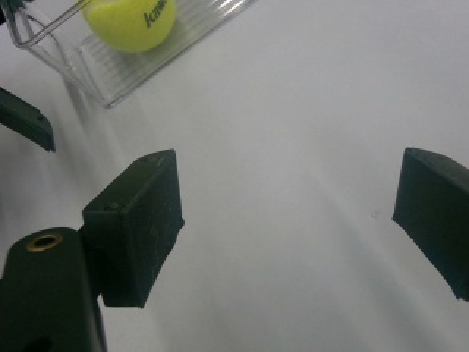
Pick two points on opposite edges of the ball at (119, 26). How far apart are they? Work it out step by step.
Real span ≈ 5.8 cm
Endpoints: (90, 26), (173, 26)
Span in pixels = 173 − 90 = 83 px
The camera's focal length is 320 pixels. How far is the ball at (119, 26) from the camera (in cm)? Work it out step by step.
Distance = focal length × real span ÷ span in pixels = 320 × 5.8 ÷ 83 = 22.4 cm
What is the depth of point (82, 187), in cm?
23.6
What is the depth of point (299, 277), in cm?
16.7
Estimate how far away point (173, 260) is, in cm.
19.3
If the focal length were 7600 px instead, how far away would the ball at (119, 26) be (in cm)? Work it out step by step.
Distance = focal length × real span ÷ span in pixels = 7600 × 5.8 ÷ 83 = 531.1 cm
